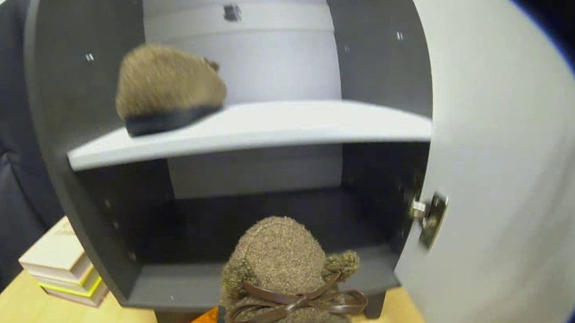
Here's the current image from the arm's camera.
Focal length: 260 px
depth from camera for the surface at (25,171)
Answer in a sentence.
The scene depth at the surface at (25,171) is 20.2 inches.

Tell me whether the surface at (166,92) is closer to the camera than the surface at (377,253).
Yes

Do you think the surface at (301,194) or the surface at (166,114) is closer to the camera? Answer in a sentence.
Weighing the surface at (301,194) against the surface at (166,114) for camera distance, the nearer is the surface at (166,114).

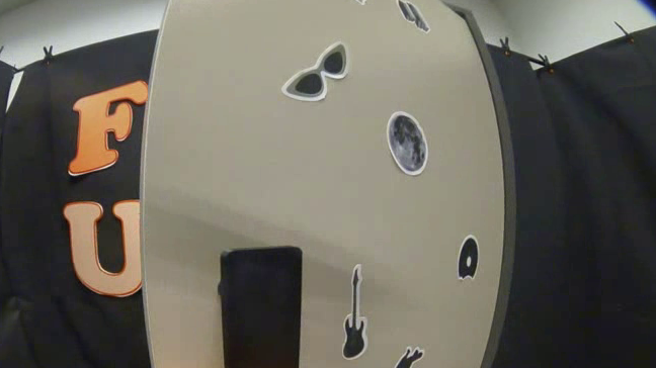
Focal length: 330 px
depth from camera for the surface at (140,71)
Answer in a sentence.
The scene depth at the surface at (140,71) is 30.9 inches.

Tell me whether the surface at (120,363) is closer to the camera than the surface at (146,63).
Yes

